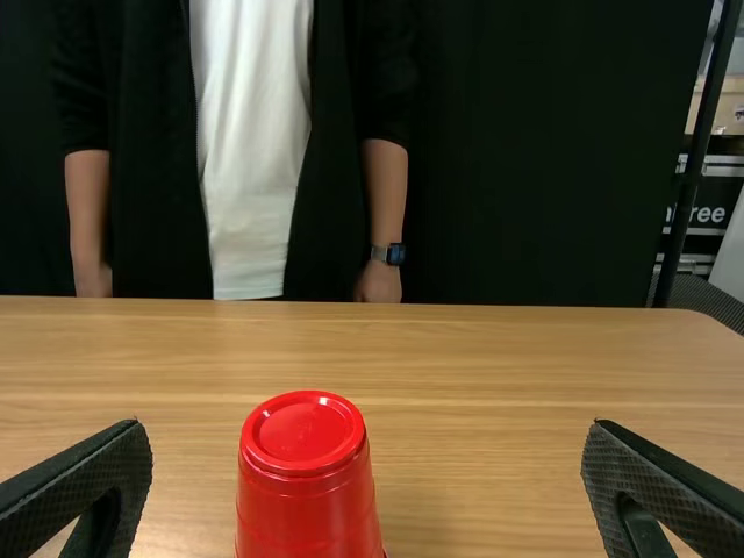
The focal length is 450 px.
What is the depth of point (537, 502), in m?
0.323
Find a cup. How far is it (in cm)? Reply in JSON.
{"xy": [306, 485], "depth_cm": 20.1}
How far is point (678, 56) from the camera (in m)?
0.775
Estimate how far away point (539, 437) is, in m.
0.387
